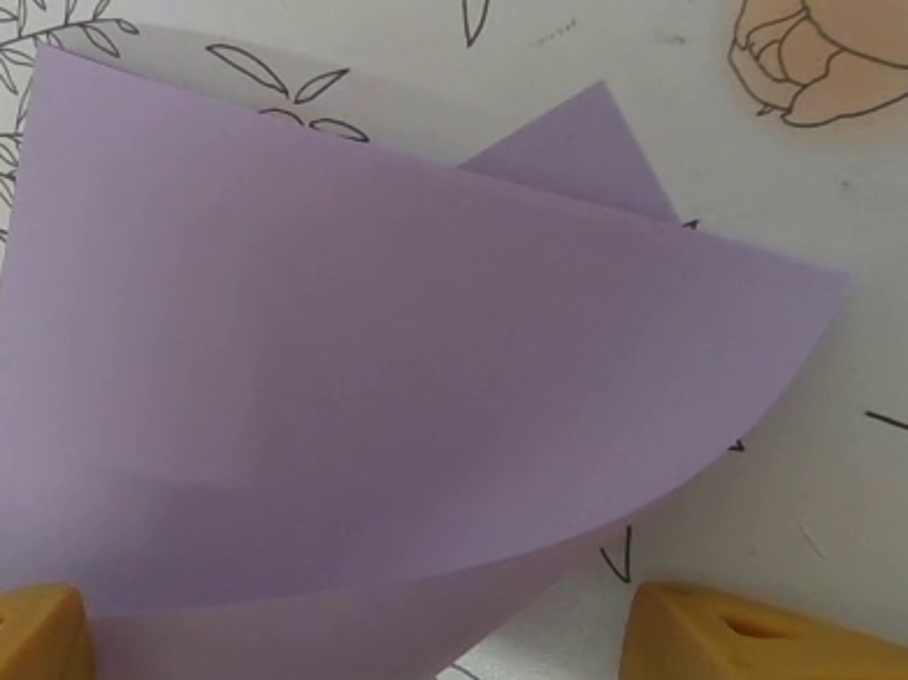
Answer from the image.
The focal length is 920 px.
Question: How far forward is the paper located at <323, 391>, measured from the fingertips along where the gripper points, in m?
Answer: Around 0.017 m.

